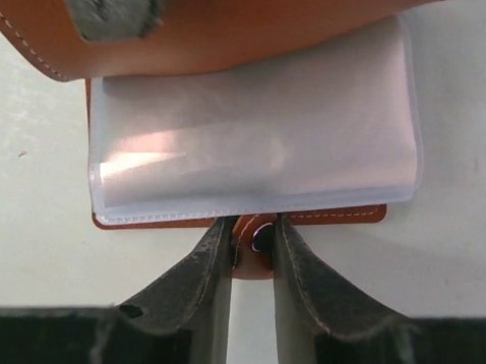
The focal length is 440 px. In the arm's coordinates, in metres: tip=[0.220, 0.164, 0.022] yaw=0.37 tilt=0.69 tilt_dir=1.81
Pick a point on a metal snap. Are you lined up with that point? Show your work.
Metal snap: at (262, 235)
Where the gripper would land if lowered straight down: (252, 226)
Offset right in the image ≈ 0.002 m
Offset up in the image ≈ 0.000 m
Image right, in the arm's axes = (cos(yaw), sin(yaw)) = (cos(0.37), sin(0.37)) = (0.932, 0.362)
Image up, in the arm's axes = (-sin(yaw), cos(yaw)) = (-0.362, 0.932)
Move = offset right × image right + offset up × image up = 0.002 × (0.932, 0.362) + 0.000 × (-0.362, 0.932) = (0.002, 0.001) m
Target = tip + move = (0.220, 0.164) + (0.002, 0.001) = (0.222, 0.165) m
Distance to move = √(0.002² + 0.001²) = 0.002 m
Lined up (within 0.02 m)? 0.002 < 0.02, so yes
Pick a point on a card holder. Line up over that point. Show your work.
Card holder: at (280, 19)
Where the gripper would land if lowered straight down: (252, 226)
Offset right in the image ≈ 0.000 m
Offset up in the image ≈ 0.060 m
Image right, in the arm's axes = (cos(yaw), sin(yaw)) = (cos(0.37), sin(0.37)) = (0.932, 0.362)
Image up, in the arm's axes = (-sin(yaw), cos(yaw)) = (-0.362, 0.932)
Move = offset right × image right + offset up × image up = 0.000 × (0.932, 0.362) + 0.060 × (-0.362, 0.932) = (-0.022, 0.056) m
Target = tip + move = (0.220, 0.164) + (-0.022, 0.056) = (0.198, 0.220) m
Distance to move = √((-0.022)² + 0.056²) = 0.060 m
Lined up before moving (within 0.02 m)? 0.060 ≥ 0.02, so no
